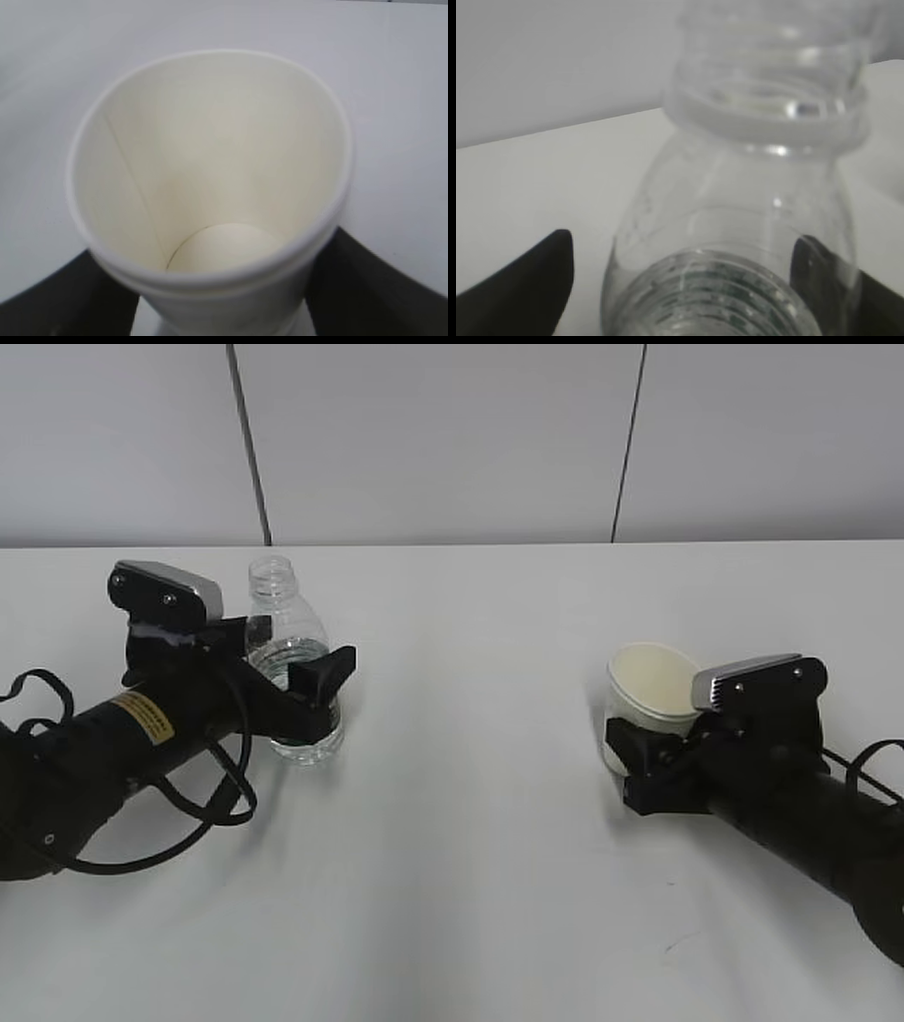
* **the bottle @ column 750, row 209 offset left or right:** right by 5.1 cm
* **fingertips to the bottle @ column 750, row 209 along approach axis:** 13.2 cm
